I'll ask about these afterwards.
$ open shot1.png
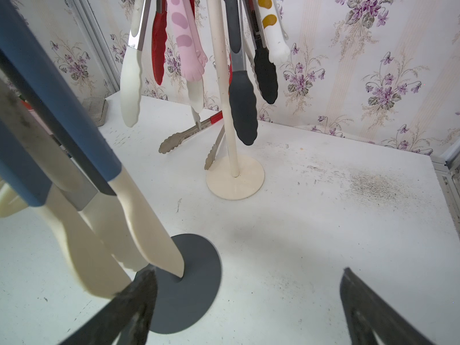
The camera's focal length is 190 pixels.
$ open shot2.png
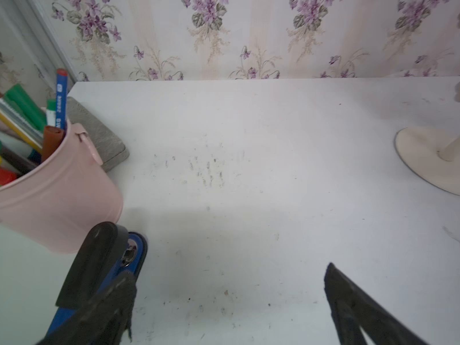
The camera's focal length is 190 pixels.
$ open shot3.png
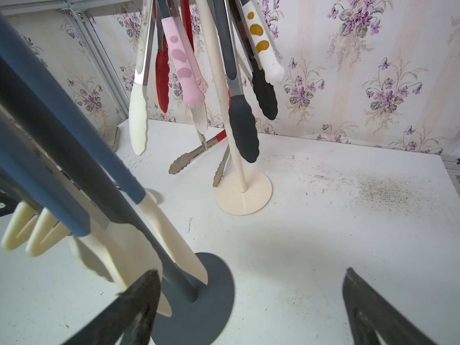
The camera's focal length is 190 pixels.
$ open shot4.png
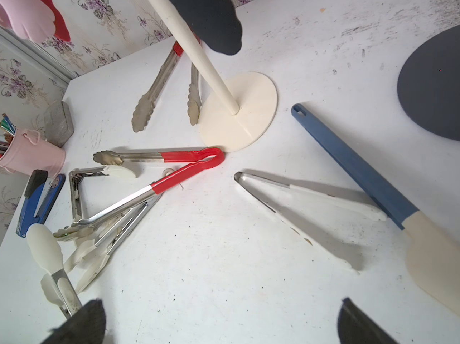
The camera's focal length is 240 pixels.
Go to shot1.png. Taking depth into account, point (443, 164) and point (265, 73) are 55 centimeters apart.
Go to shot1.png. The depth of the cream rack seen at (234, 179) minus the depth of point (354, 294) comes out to 38 centimeters.
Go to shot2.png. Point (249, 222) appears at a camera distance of 24 centimeters.
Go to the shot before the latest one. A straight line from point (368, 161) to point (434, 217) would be 17 centimeters long.
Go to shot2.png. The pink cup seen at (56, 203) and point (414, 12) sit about 68 centimeters from each other.
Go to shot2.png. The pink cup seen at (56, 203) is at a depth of 16 centimeters.
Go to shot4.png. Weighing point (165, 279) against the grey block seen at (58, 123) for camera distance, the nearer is point (165, 279).
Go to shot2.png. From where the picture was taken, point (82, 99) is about 37 centimeters away.
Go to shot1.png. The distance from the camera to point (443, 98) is 42 centimeters.
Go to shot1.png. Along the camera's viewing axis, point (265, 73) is 31 centimeters out.
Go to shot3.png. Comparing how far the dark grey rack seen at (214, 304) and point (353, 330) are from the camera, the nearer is point (353, 330).
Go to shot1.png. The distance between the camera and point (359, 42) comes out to 44 centimeters.
